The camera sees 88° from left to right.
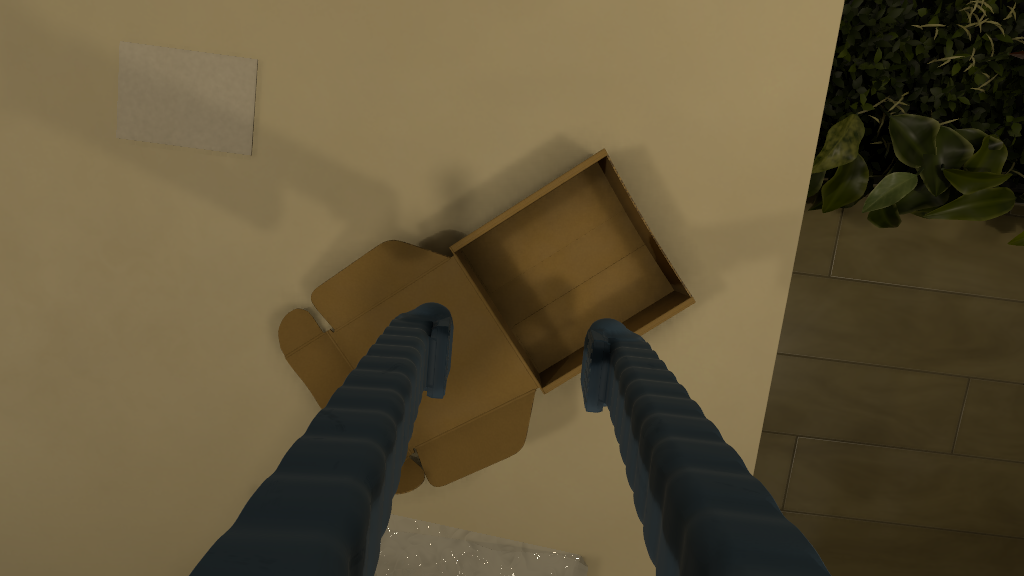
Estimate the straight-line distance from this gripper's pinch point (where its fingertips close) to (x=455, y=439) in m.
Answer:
0.258

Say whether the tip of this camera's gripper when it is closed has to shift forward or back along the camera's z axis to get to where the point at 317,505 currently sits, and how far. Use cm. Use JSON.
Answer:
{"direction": "back", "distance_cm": 20.3}

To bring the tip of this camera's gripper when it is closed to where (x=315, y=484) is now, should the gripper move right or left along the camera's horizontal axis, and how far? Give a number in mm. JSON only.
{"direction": "left", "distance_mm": 42}

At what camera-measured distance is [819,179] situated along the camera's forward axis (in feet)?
3.602

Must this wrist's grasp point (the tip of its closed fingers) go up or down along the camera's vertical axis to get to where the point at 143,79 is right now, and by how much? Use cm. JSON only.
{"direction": "up", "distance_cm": 23.6}

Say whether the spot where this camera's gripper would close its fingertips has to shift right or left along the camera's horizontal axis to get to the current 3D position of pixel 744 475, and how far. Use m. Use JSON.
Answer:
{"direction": "right", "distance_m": 0.053}

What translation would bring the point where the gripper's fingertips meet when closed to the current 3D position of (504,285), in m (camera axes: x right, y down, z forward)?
(-0.011, -0.040, 0.230)

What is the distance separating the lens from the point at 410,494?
55.9 cm

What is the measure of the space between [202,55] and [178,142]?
85mm

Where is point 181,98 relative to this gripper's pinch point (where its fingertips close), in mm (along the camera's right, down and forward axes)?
(-319, -219, 206)

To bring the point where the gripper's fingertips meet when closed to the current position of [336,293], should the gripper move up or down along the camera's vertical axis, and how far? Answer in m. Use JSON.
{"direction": "up", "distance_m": 0.032}

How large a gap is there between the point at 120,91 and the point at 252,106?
12.6 centimetres

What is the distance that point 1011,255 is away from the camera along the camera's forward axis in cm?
128.7

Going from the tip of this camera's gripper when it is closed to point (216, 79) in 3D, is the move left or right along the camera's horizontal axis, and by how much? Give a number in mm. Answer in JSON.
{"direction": "left", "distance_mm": 285}

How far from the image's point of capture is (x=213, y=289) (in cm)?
53.1

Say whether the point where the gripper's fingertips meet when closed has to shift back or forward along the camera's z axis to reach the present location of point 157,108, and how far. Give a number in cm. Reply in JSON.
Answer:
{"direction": "forward", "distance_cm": 20.7}

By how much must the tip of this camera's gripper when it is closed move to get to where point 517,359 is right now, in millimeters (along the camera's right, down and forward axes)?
(2, 28, 190)

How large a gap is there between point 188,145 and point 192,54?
3.33 inches

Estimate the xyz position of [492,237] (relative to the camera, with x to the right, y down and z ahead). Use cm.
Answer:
(-1.9, -5.0, 52.3)

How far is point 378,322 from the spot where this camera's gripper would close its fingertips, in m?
0.254
